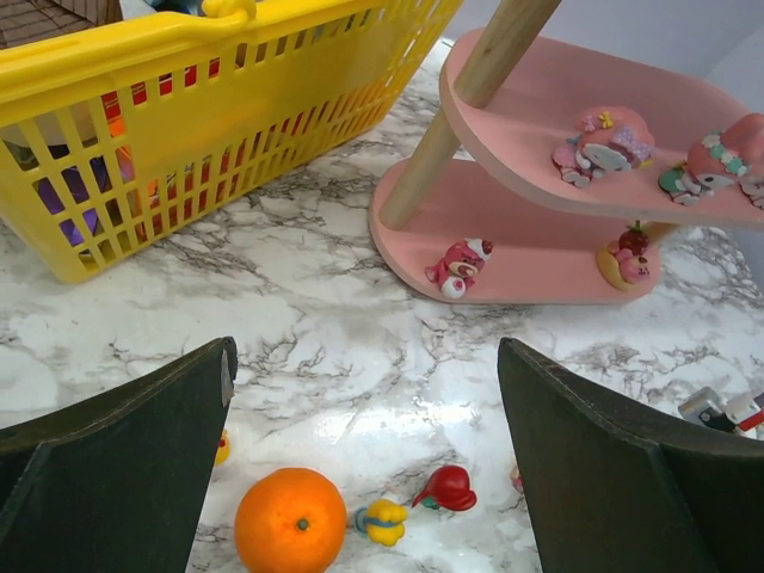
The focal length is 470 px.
**Question:** Before grasping the red toy @ <466, 257>, should you move the gripper right?
**Answer:** yes

**Question:** Say which of the orange ball @ <290, 524> and the yellow toy @ <380, 522> is closer to the gripper's fingertips. Reply in plain English.
**Answer:** Closest is the orange ball.

**Question:** does the marble @ <367, 384> fall within 58 cm of gripper tips
**Answer:** yes

**Question:** Compute the distance along the gripper's forward axis from the finger tips to the red toy @ <466, 257>. Reply in plain English.
**Answer:** The red toy @ <466, 257> is 21.5 cm ahead.

